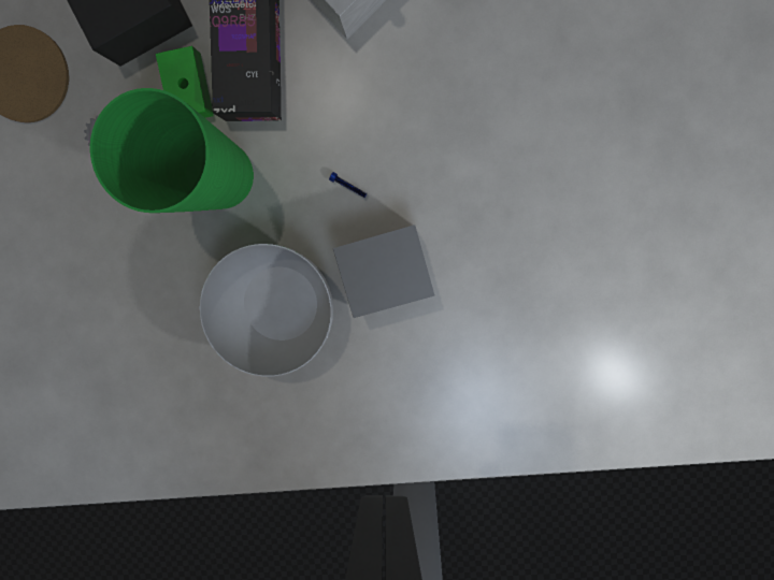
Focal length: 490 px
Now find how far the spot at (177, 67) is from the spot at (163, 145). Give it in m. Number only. 0.083
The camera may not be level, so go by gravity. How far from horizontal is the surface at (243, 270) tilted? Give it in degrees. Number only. 54
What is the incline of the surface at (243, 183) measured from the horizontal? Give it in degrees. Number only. 85
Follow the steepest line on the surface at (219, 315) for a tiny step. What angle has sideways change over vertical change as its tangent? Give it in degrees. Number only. 24
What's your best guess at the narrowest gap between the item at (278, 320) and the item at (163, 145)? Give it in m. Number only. 0.042
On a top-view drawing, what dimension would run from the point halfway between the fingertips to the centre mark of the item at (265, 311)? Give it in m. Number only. 0.125
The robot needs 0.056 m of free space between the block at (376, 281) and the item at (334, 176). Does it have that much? no
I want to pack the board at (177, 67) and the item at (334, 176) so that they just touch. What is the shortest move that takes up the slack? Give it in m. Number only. 0.129
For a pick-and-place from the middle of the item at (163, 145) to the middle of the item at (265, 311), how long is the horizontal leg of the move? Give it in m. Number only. 0.140
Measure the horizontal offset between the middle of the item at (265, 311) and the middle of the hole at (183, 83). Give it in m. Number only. 0.225
